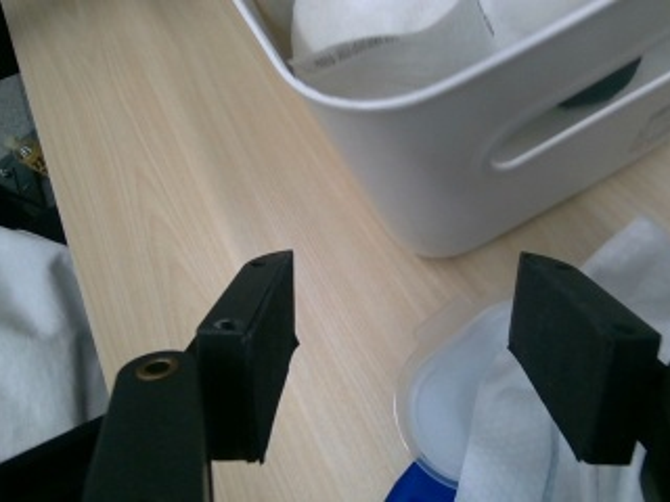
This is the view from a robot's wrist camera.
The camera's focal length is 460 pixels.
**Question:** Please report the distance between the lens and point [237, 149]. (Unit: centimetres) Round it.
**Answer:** Point [237, 149] lies at roughly 32 centimetres from the camera.

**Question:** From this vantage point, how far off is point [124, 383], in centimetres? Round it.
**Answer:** The distance from the camera to point [124, 383] is 6 centimetres.

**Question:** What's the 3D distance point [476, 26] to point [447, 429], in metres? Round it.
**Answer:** From point [476, 26] to point [447, 429] it is 0.15 metres.

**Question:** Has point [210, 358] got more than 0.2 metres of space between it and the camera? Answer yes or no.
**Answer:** No

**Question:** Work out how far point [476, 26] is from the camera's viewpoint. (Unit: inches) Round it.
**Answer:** Point [476, 26] sits 6 inches from the camera.

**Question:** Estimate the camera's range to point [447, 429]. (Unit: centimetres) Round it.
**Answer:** Point [447, 429] sits 18 centimetres from the camera.

